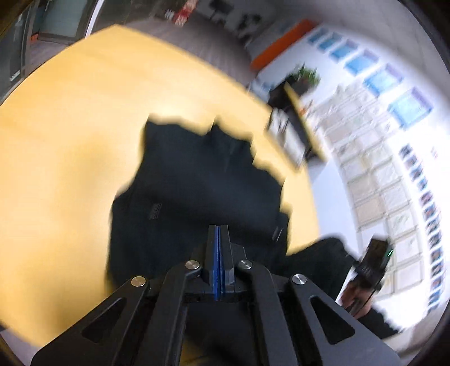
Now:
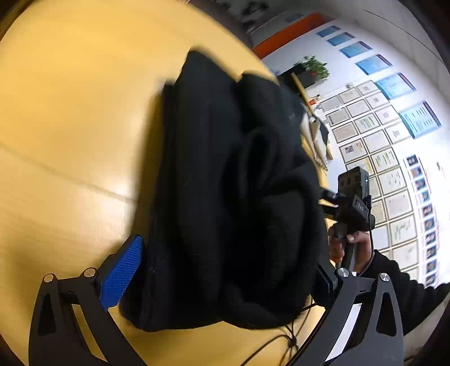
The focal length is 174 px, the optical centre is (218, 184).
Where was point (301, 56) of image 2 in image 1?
[293, 65]
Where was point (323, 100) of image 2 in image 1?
[315, 105]
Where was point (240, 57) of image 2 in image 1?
[215, 80]
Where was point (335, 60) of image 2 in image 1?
[326, 63]
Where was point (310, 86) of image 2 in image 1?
[304, 93]
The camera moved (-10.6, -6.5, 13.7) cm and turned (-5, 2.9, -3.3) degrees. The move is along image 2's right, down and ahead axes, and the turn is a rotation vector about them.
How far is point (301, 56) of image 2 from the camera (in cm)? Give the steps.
Match in image 1: (293, 65)
Lens distortion: too large to triangulate
Depth by eye ≈ 283.6 cm
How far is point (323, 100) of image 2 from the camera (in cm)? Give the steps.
Match in image 1: (315, 105)
Lens distortion: too large to triangulate
Depth by eye ≈ 219.1 cm
